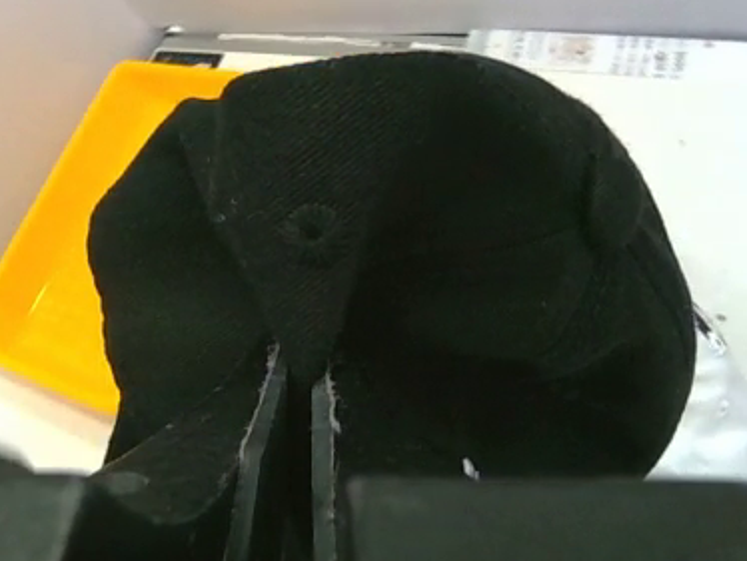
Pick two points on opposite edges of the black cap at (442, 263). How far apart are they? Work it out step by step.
Actual size ≈ 13.1 cm
Edge pixels: (90, 263), (678, 263)
Apparent size = 678 - 90 = 588 px
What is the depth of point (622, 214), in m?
0.163
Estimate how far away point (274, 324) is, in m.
0.121
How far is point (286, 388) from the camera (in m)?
0.115
